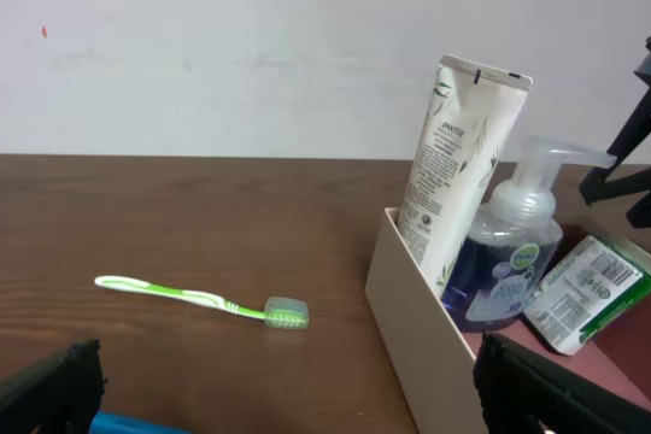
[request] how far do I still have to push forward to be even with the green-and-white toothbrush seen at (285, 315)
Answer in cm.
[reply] I'd say 18.1 cm.
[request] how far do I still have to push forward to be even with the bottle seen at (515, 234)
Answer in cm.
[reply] I'd say 17.7 cm.
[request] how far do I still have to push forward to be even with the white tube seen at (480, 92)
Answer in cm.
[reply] I'd say 17.5 cm.
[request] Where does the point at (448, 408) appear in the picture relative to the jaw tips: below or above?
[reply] The point at (448, 408) appears below the jaw tips in the picture.
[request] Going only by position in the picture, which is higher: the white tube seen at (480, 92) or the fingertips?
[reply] The white tube seen at (480, 92) is higher in the picture.
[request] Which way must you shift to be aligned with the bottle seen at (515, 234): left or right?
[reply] Right.
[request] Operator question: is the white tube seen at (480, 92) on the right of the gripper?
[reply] Yes
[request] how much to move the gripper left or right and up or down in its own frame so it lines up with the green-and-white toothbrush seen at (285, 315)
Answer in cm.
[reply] Shift 0.4 cm right and 13.9 cm down.
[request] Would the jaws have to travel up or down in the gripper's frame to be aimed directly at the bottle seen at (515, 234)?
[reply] In the end effector's frame, the vertical direction toward the bottle seen at (515, 234) is down.
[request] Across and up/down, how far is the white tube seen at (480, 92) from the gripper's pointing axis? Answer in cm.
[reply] It's 12.1 cm right and 3.7 cm up in the gripper's frame.
